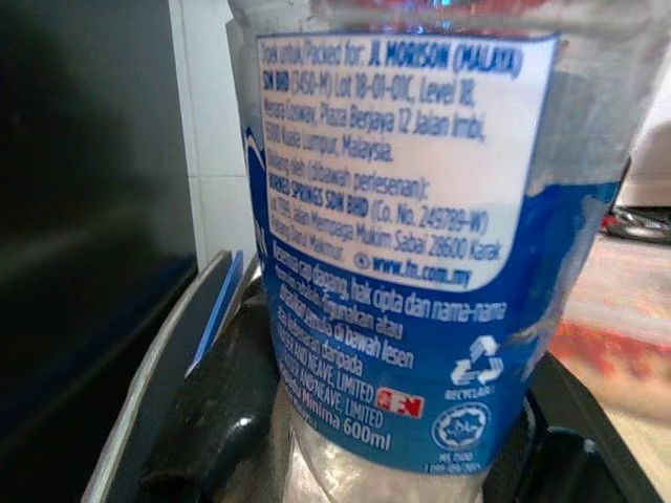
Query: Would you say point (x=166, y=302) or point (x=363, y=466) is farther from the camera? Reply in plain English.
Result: Looking at point (x=166, y=302) and point (x=363, y=466), the one further back is point (x=166, y=302).
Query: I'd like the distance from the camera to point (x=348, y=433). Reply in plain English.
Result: Point (x=348, y=433) sits 6.1 cm from the camera.
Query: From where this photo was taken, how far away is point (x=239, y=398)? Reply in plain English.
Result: The distance from the camera to point (x=239, y=398) is 6.0 cm.
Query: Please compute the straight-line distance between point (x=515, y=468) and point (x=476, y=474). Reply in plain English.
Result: A string stretched from point (x=515, y=468) to point (x=476, y=474) would measure 0.7 cm.
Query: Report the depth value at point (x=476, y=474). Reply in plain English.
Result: From the lens, point (x=476, y=474) is about 6.3 cm away.
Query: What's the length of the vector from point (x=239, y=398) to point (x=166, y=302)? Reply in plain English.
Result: As the crow flies, point (x=239, y=398) to point (x=166, y=302) is 48.9 cm.
